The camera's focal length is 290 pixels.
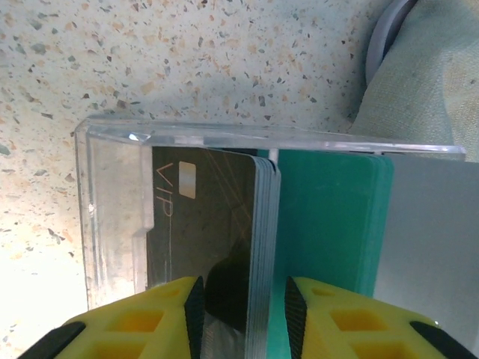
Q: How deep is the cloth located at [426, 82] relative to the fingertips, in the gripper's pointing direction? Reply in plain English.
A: 0.053 m from the fingertips.
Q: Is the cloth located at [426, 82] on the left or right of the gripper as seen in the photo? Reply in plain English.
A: Pretty sure it's right.
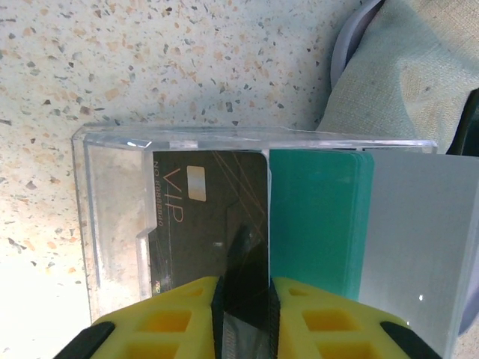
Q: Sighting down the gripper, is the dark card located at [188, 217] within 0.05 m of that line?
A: Yes.
